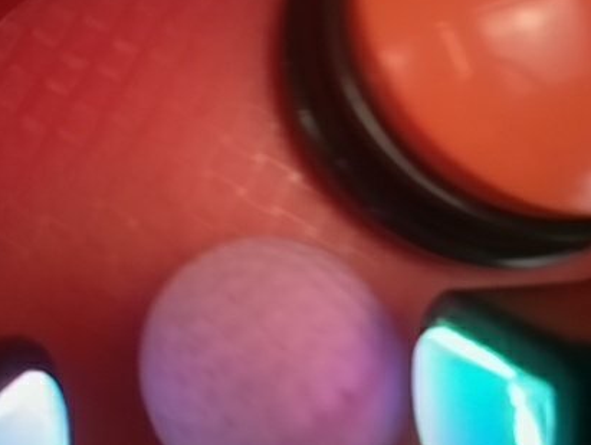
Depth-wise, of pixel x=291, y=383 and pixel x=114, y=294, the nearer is pixel x=291, y=383.
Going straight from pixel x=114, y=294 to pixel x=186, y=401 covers 36mm.
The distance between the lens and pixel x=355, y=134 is 83mm.
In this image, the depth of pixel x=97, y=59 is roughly 94mm.
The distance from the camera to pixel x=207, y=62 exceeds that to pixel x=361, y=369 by 30mm.
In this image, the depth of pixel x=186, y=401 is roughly 64mm.
